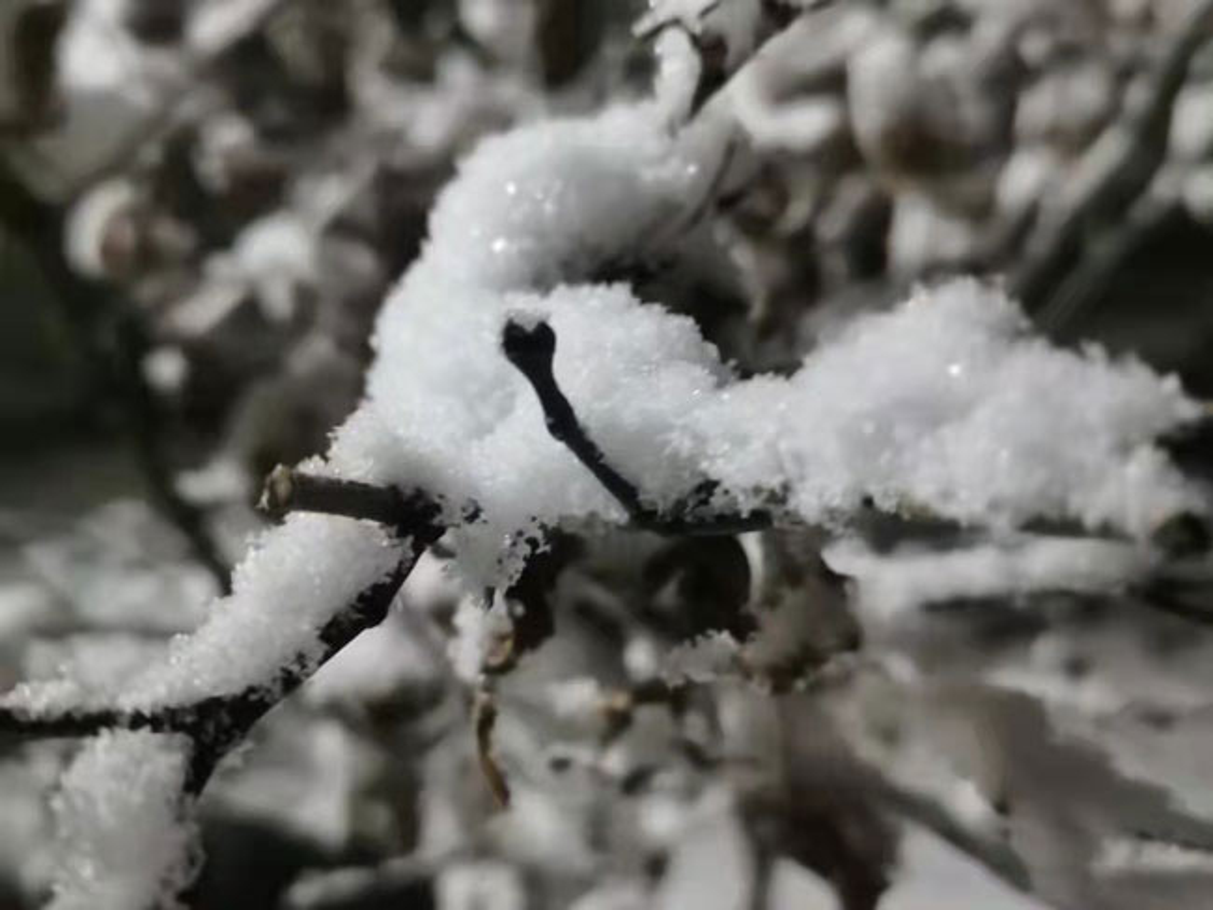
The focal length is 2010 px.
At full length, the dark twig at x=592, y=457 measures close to 36mm.
